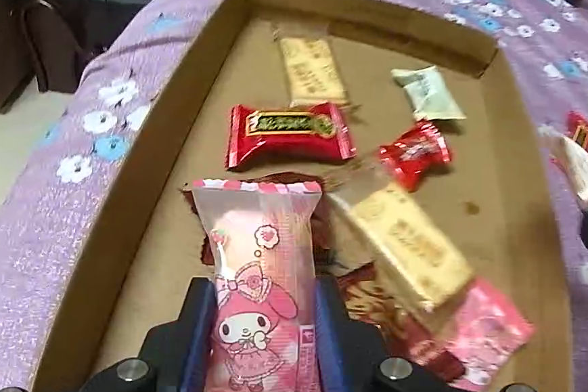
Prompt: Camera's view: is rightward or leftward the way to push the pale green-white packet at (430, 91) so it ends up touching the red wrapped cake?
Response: leftward

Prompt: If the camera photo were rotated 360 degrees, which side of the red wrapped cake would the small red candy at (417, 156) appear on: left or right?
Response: right

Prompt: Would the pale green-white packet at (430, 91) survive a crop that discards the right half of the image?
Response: no

